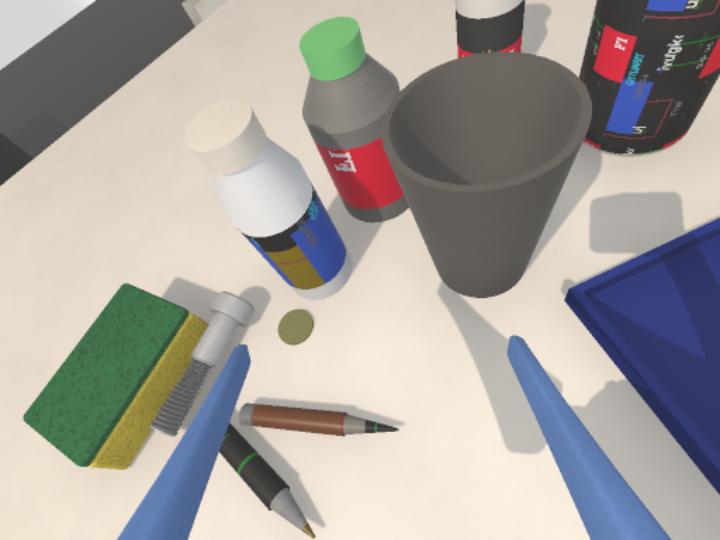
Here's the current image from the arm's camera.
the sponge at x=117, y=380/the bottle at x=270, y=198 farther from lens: sponge
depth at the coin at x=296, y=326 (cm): 23.7
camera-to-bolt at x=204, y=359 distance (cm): 22.4
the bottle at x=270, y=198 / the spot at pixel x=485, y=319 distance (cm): 12.9
